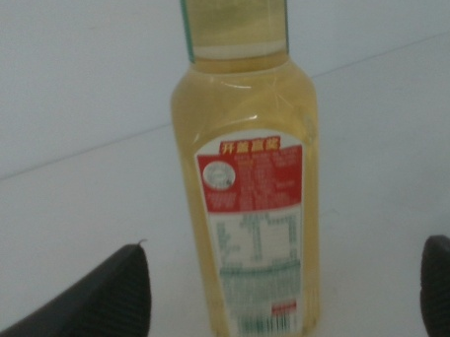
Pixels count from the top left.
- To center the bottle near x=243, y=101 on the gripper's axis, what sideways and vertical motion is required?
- left 1.3 centimetres and up 3.2 centimetres
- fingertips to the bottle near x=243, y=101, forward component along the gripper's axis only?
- 6.6 centimetres
